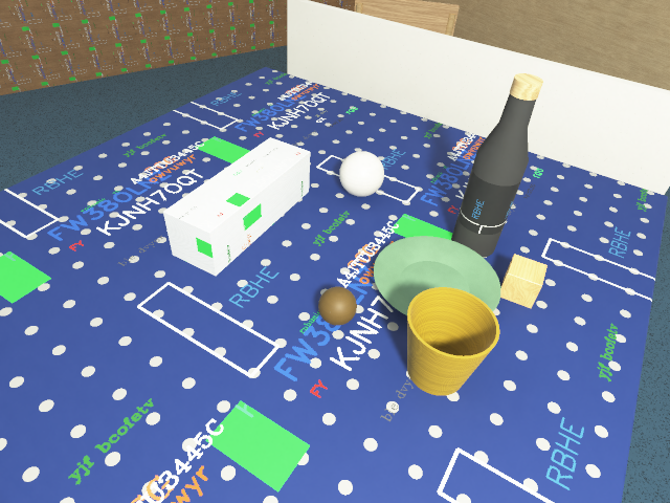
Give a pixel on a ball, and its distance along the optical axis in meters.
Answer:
[361, 174], 0.680 meters

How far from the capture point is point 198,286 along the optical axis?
57.0cm

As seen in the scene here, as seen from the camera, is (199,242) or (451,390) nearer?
(451,390)

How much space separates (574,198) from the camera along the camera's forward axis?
762 millimetres

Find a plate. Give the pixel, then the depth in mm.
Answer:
(432, 269), 612 mm

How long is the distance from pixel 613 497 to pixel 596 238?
1.250 ft

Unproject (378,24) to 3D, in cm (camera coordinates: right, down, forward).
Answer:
(9.0, -46.8, 99.0)

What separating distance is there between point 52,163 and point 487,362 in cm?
252.4

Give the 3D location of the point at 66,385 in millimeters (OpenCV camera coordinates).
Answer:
(-260, 129, 464)

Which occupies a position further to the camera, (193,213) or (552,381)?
(193,213)

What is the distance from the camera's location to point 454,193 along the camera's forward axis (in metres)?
0.751

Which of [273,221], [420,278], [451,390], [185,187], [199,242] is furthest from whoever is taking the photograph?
[185,187]

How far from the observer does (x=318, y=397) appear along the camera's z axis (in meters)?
0.471

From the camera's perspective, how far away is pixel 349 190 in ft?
2.307

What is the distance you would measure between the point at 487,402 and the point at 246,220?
1.133 feet

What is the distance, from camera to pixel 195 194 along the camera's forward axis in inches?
23.16

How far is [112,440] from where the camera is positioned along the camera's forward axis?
426 millimetres

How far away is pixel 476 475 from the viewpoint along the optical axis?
0.424 meters

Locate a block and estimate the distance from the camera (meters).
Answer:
[522,281], 0.559 meters

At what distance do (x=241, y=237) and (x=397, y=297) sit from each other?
0.208 metres
